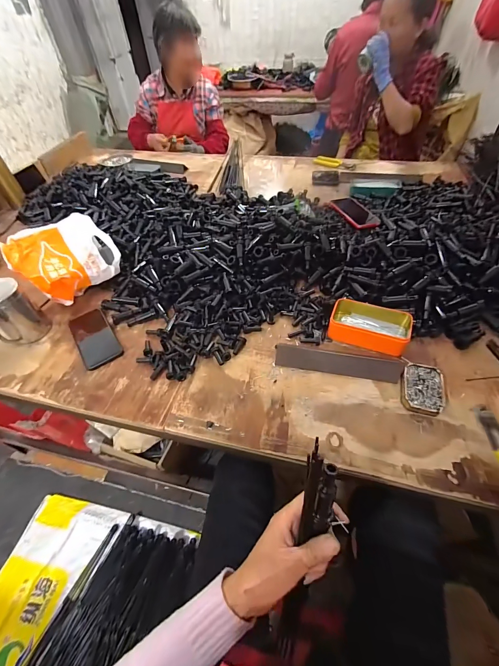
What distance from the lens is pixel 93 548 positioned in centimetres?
96.8

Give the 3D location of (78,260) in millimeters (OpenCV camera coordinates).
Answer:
(-365, -155, 624)

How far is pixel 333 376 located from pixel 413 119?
1.068 m

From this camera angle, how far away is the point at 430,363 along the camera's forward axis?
1.766 feet

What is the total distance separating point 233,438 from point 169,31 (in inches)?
61.80

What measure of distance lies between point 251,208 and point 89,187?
1.738 feet

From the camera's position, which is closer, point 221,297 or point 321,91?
point 221,297

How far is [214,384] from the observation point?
1.758 ft

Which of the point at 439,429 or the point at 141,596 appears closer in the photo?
the point at 439,429

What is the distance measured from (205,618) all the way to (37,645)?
97.0 cm

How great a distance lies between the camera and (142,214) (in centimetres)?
81.2

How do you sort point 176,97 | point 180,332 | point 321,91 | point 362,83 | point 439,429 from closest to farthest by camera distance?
point 439,429 < point 180,332 < point 362,83 < point 176,97 < point 321,91

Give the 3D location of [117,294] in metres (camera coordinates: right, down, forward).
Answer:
(-0.313, -0.092, 0.694)

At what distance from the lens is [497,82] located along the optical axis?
46.63 inches

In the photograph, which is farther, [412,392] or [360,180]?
[360,180]

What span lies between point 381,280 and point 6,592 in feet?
4.585

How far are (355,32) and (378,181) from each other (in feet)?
3.017

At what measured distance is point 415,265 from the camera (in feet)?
2.001

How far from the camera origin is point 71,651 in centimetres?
79.8

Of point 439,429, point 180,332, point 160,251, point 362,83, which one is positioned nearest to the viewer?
point 439,429

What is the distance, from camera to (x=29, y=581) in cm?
91.2

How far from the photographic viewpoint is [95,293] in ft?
2.353

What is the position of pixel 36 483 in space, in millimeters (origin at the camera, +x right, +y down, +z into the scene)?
(-853, 600, 1168)
